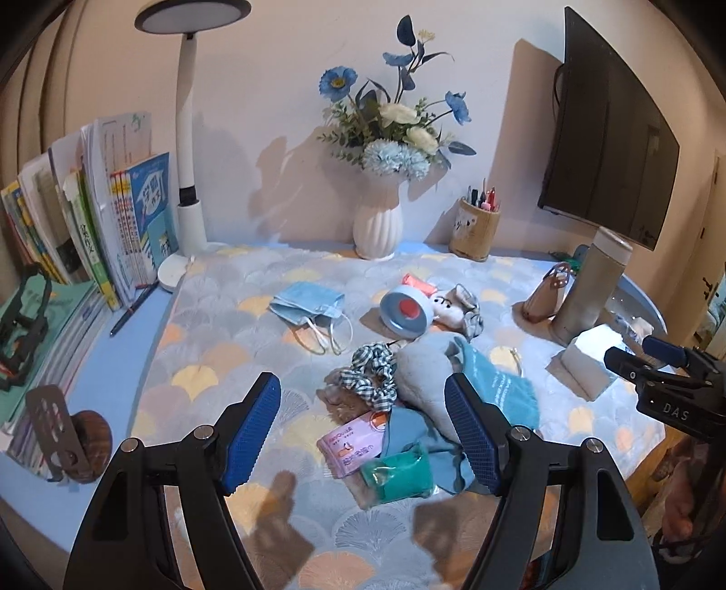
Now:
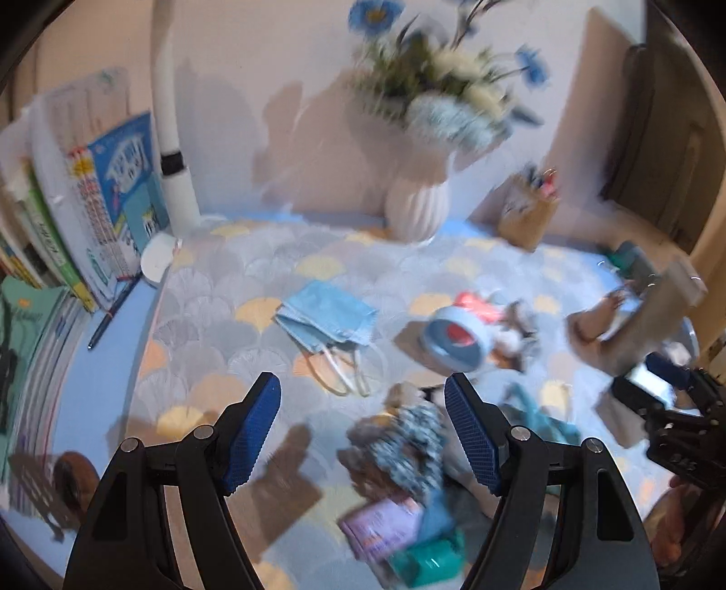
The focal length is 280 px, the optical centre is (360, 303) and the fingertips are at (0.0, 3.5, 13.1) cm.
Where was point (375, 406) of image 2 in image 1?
[346, 361]
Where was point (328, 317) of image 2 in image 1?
[309, 300]
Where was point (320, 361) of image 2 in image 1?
[303, 333]
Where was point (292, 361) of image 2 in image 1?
[282, 334]
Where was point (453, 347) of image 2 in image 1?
[406, 321]
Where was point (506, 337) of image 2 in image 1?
[450, 311]
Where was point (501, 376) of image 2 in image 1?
[447, 335]
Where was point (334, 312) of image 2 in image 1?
[313, 298]
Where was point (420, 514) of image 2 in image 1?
[385, 430]
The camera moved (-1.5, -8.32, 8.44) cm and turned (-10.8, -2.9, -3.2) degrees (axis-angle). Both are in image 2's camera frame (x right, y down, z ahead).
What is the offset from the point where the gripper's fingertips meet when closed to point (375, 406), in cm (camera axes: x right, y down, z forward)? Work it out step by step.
Match in image 1: (346, 361)
Lens distortion: small
Corrected for the turn = (346, 361) rotated by (10.8, 2.9, 3.2) degrees = (359, 307)
Shift in y = 307 - 406 = -99 px
Pixels from centre = 307 - 303 = 4 px
Depth = (focal length × move down - pixels from centre × move ahead) / shift = (280 × (-8.32) - 4 × 8.44) / (-99) = (-2329.6 - 33.76) / (-99) = -2363.36 / (-99) = 23.9 cm
Right of the camera ≈ 1.3 cm
Down from the camera ≈ 9.3 cm
From the fingertips = (right, down, depth) - fingertips = (1.3, 9.3, 23.9) - (0.0, 3.5, 13.1) = (1.3, 5.8, 10.8) cm
Is that point where the fingertips would close? no
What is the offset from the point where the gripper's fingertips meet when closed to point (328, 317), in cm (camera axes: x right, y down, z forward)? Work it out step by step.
Match in image 1: (309, 300)
Lens distortion: small
Corrected for the turn = (309, 300) rotated by (10.8, 2.9, 3.2) degrees = (324, 244)
Shift in y = 244 - 317 = -73 px
Pixels from centre = 244 - 303 = -59 px
Depth = (focal length × move down - pixels from centre × move ahead) / shift = (280 × (-8.32) - (-59) × 8.44) / (-73) = (-2329.6 - (-497.96)) / (-73) = -1831.64 / (-73) = 25.1 cm
Right of the camera = (x - centre x) × depth / focal length = (328 - 360) × 25.1 / 280 = -2.9 cm
Down from the camera = (y - centre y) × depth / focal length = (317 - 303) × 25.1 / 280 = 1.3 cm
From the fingertips = (right, down, depth) - fingertips = (-2.9, 1.3, 25.1) - (0.0, 3.5, 13.1) = (-2.9, -2.2, 12.0) cm
Is that point where the fingertips would close? no
